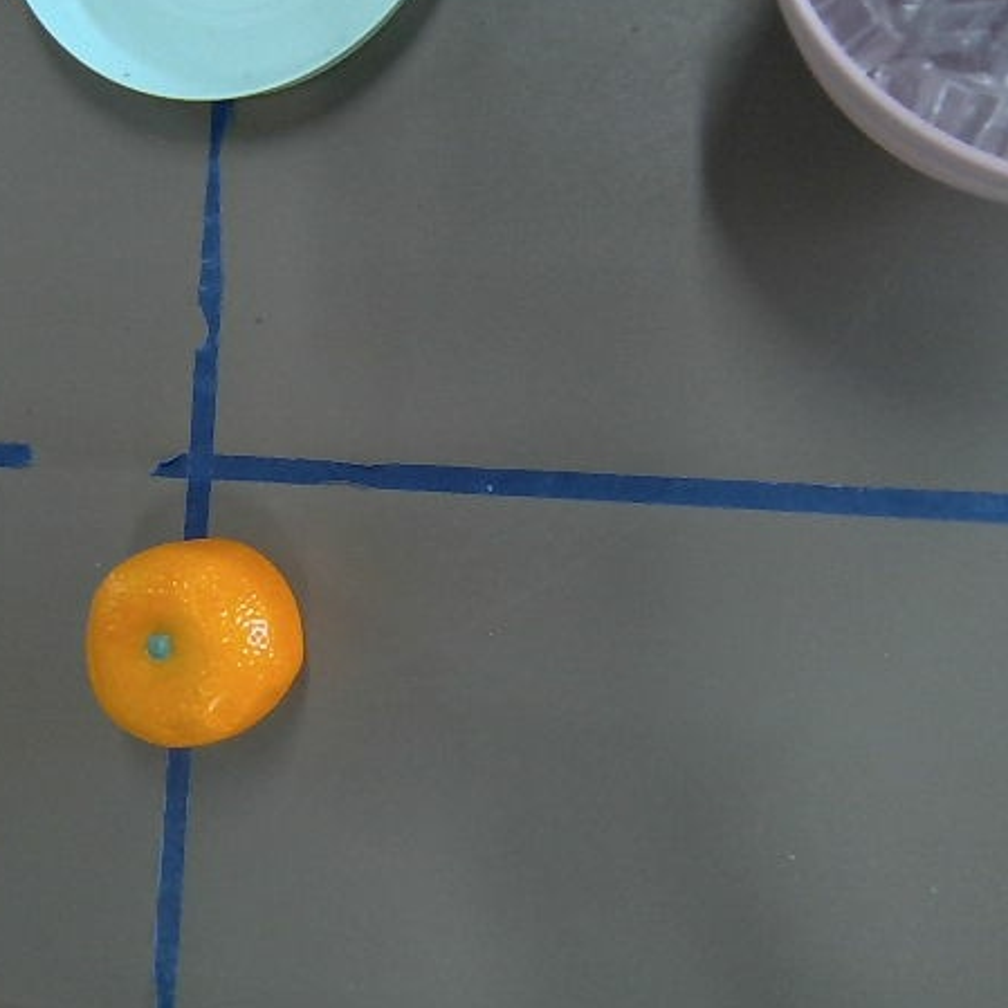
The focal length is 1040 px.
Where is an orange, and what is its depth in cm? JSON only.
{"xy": [194, 629], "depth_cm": 34.4}
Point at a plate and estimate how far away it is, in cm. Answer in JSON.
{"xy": [173, 14], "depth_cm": 40.6}
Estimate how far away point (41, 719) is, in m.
0.41
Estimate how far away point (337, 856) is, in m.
0.39
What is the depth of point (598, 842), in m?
0.37
